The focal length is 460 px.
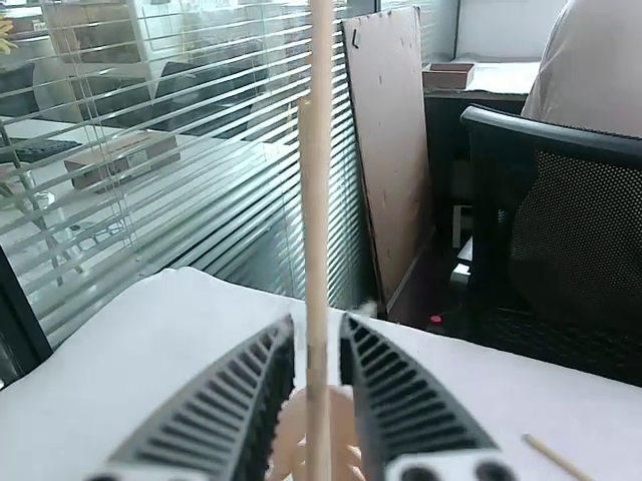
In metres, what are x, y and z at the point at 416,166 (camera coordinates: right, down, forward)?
(0.316, -0.210, 1.373)

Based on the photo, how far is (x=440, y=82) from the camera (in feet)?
4.959

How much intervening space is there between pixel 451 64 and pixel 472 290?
3.761 feet

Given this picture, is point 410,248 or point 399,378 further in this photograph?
point 410,248

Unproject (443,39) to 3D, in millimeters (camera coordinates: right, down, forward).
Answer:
(512, -764, 1775)

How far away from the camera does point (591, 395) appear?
353 millimetres

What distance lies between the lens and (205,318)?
47.1 centimetres

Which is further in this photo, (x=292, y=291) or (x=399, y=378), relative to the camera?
(x=292, y=291)

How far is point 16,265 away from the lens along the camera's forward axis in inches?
16.89

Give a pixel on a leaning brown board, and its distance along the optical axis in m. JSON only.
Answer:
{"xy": [391, 150], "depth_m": 1.200}

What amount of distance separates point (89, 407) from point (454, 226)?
150.8cm

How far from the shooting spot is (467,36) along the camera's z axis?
191.5 cm

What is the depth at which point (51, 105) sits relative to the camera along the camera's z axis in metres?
0.448

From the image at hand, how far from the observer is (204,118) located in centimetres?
63.5

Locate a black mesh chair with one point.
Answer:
[562, 230]

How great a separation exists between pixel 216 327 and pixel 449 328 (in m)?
0.848

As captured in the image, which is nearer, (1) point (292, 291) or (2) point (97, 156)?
(2) point (97, 156)

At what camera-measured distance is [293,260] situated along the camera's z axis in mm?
885

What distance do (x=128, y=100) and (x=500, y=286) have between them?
1.753 ft
